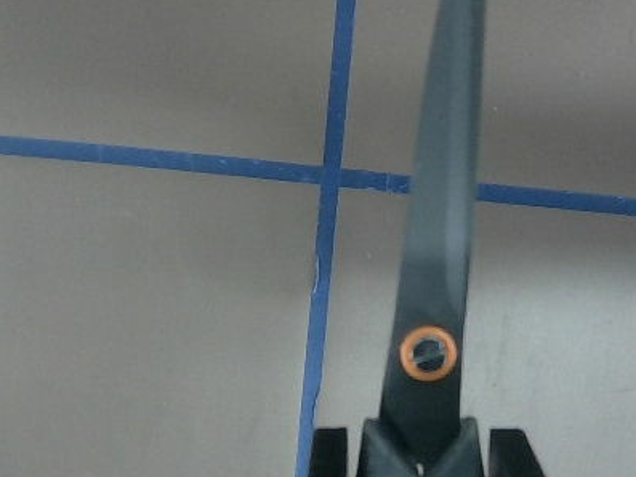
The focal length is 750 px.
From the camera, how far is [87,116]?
15.61 inches

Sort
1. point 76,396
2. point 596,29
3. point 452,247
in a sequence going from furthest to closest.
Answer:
1. point 76,396
2. point 596,29
3. point 452,247

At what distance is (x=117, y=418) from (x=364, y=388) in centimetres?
13.8

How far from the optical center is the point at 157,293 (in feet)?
1.346

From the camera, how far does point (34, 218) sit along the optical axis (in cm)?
40.5

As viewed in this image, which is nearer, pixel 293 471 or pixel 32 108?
pixel 32 108

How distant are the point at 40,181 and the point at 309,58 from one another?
154 millimetres

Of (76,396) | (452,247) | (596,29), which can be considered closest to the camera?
(452,247)

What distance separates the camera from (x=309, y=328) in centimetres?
41.2

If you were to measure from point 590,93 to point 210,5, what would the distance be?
0.201m

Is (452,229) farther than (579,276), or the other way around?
(579,276)

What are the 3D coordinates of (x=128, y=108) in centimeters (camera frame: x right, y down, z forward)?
(-9.7, -6.7, 39.5)

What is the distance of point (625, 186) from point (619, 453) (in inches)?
6.10

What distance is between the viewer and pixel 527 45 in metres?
0.385

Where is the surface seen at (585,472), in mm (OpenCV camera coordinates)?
(155, 136, 422)

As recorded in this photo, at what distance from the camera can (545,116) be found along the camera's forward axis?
1.282ft

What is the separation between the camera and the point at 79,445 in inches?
16.73

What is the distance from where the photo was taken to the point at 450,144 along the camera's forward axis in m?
0.142

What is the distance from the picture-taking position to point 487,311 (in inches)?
16.05

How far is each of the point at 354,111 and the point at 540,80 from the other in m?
0.099

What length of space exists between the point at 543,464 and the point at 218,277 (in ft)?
0.702

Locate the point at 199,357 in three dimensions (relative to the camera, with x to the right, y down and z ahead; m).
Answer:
(-0.065, 0.066, 0.415)
